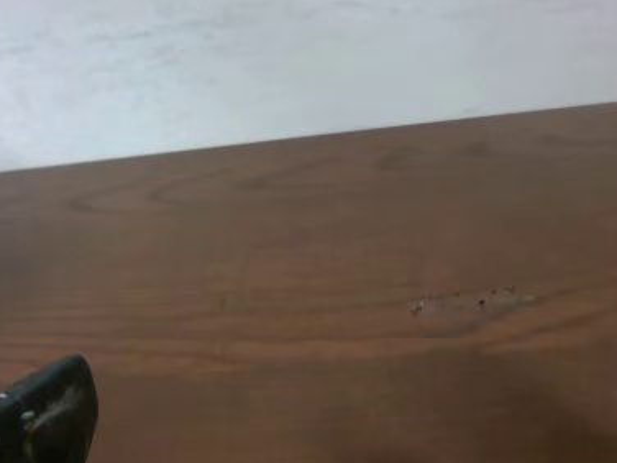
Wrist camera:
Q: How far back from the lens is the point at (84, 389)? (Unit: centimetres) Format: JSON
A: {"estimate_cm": 10.1}
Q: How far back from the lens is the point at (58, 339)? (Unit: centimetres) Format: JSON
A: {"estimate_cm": 39.6}
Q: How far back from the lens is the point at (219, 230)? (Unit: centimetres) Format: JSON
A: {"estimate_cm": 48.0}
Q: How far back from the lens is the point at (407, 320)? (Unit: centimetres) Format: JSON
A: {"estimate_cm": 34.3}
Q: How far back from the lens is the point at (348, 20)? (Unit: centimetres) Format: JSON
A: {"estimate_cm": 54.9}
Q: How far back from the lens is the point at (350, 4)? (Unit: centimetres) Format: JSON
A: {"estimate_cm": 54.1}
